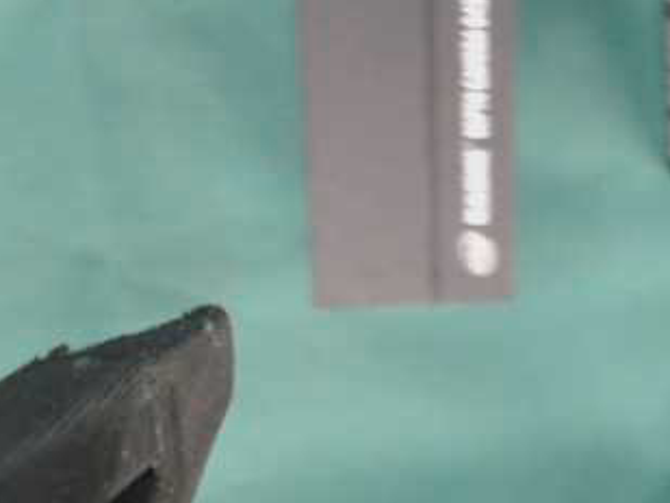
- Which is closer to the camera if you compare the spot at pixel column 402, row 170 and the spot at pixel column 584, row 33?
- the spot at pixel column 402, row 170
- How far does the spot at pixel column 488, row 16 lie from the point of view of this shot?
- 32.8 centimeters
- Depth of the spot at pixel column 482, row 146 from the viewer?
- 34.0 centimeters
